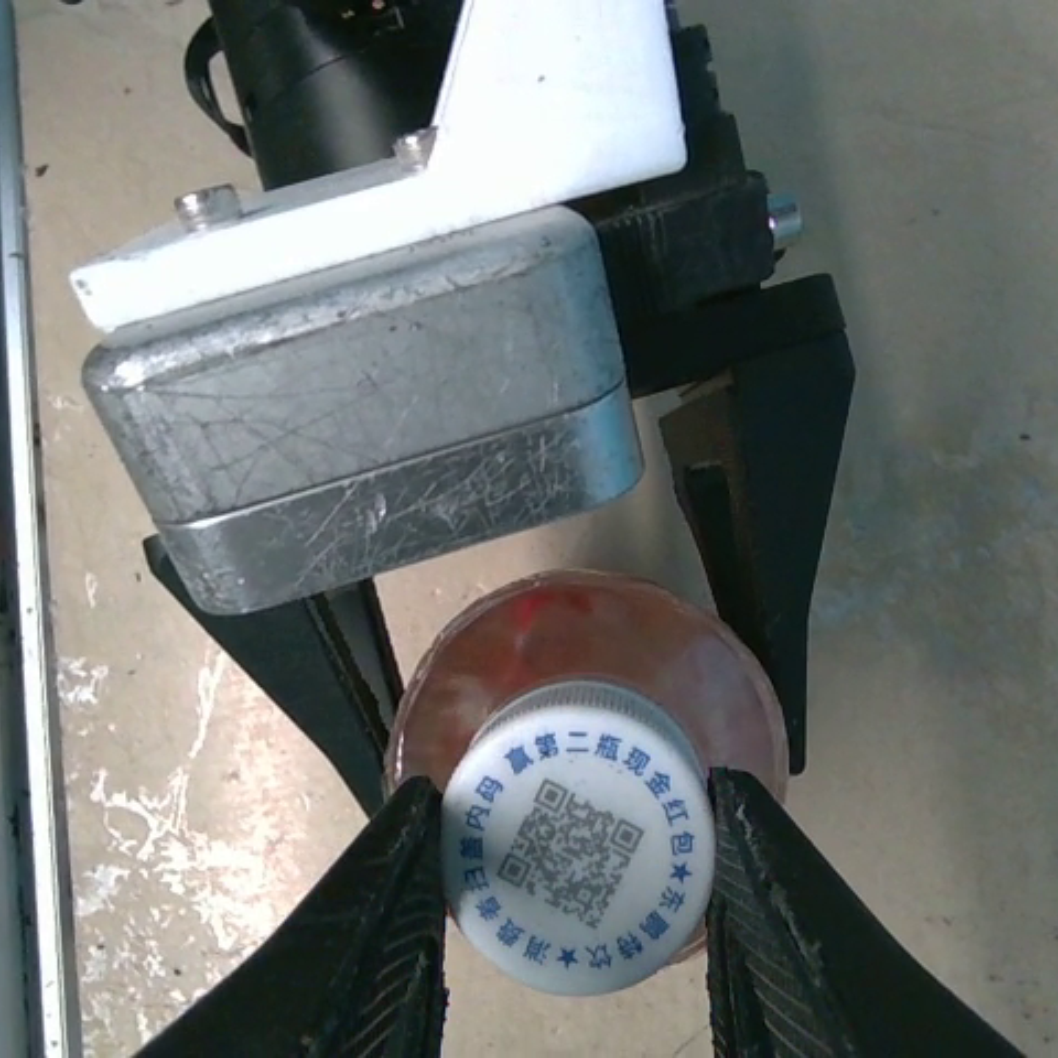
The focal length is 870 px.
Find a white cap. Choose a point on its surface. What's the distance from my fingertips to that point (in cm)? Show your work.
Where the fingertips would meet: pixel (580, 818), depth ≈ 9.6 cm
White cap: pixel (578, 816), depth ≈ 9.4 cm
Forward = object depth − fingertip depth = 9.4 − 9.6 = -0.2 cm
Right of the fingertips ≈ 0.0 cm
Down from the fingertips ≈ -0.1 cm
Total distance = √(forward² + right² + down²) = √((-0.2)² + 0.0² + (-0.1)²) = 0.2 cm
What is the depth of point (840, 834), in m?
0.27
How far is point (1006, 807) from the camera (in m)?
0.27
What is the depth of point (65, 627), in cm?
28.5
